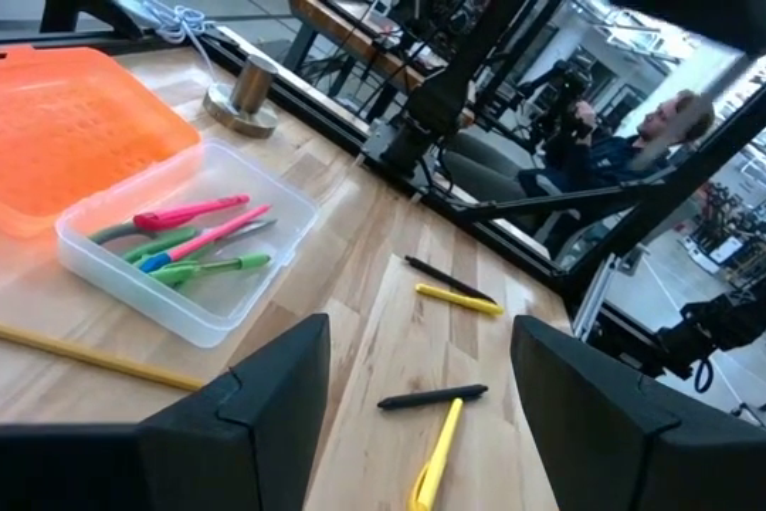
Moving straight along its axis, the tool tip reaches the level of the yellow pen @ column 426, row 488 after 15 centimetres.
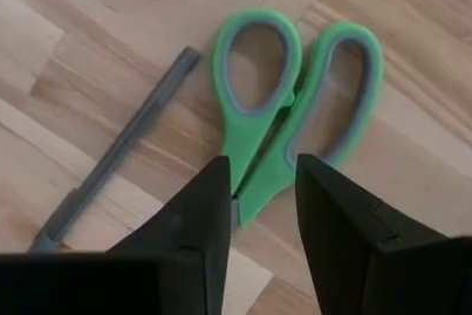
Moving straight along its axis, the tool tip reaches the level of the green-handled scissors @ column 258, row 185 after 5 centimetres.
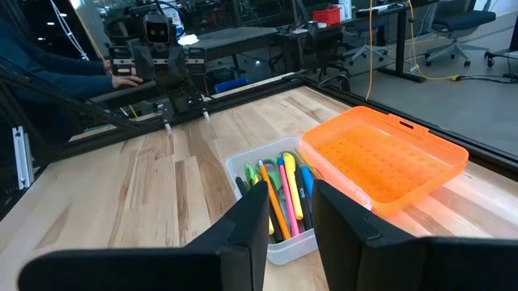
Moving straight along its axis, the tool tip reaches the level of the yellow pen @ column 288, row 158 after 29 centimetres.
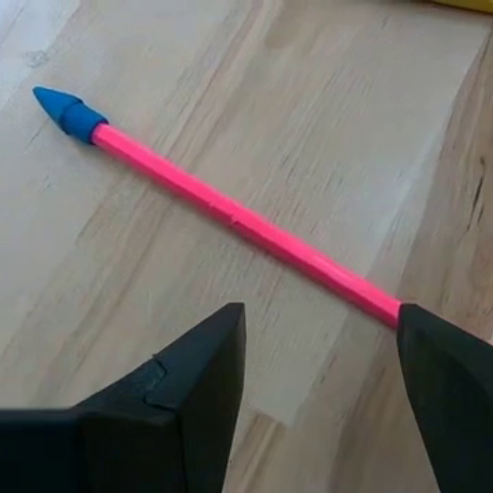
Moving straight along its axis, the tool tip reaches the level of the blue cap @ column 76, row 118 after 5 centimetres.
